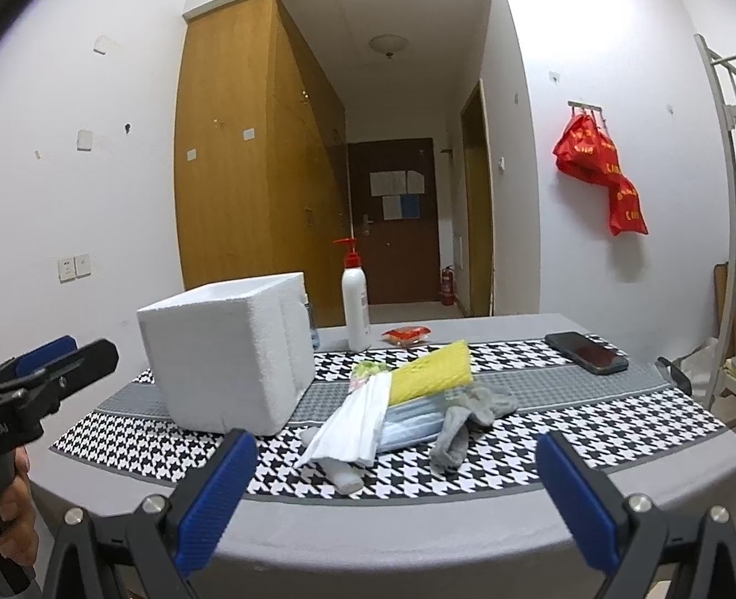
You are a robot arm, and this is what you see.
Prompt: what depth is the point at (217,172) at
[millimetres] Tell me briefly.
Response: The point at (217,172) is at a depth of 1561 millimetres.

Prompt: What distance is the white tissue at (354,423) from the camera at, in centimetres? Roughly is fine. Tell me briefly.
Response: The depth of the white tissue at (354,423) is 31 centimetres.

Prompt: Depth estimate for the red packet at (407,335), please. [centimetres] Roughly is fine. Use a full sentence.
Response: Measured from the camera, the red packet at (407,335) is 59 centimetres away.

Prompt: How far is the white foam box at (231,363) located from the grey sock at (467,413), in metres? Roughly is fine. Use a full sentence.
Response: The vector from the white foam box at (231,363) to the grey sock at (467,413) has a length of 0.25 metres.

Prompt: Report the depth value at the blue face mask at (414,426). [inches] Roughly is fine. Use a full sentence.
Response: The blue face mask at (414,426) appears at a camera distance of 12 inches.

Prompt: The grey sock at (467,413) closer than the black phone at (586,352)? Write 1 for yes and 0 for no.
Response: 1

